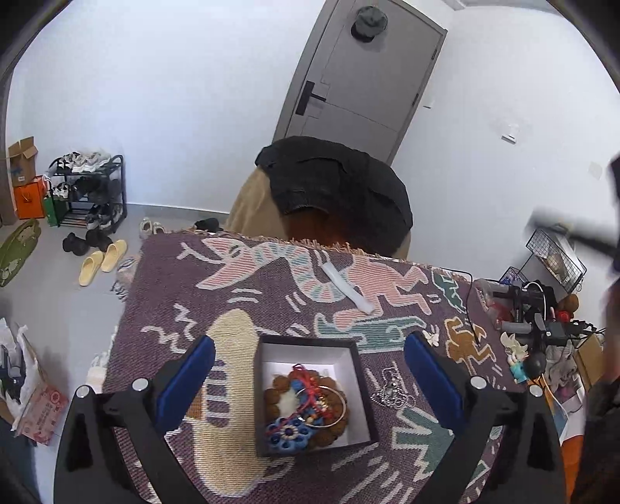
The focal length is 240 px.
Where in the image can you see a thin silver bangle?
(329,405)

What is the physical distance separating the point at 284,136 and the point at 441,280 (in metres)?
1.317

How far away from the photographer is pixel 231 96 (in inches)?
44.11

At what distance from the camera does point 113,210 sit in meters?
1.193

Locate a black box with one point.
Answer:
(267, 392)

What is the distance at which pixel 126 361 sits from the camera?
18.5cm

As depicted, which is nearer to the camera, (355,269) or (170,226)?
(355,269)

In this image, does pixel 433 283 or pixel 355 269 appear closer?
pixel 355 269

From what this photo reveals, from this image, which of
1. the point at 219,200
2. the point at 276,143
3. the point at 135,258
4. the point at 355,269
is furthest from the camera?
the point at 219,200

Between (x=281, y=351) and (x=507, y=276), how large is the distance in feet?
2.905

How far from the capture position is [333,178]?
56.3 centimetres

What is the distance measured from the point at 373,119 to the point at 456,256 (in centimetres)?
106.8

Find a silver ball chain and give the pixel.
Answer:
(391, 394)

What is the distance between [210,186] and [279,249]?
54.70 inches

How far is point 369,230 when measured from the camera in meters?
0.636

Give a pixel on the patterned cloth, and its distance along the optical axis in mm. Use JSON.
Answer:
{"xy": [240, 279], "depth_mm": 345}

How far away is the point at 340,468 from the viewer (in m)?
0.181

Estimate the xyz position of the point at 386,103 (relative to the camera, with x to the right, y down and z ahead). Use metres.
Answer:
(0.530, -1.128, 1.315)

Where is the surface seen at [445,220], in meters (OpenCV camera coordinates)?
(0.756, -0.251, 1.169)

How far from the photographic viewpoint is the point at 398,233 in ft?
2.156

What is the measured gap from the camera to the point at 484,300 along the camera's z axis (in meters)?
0.552
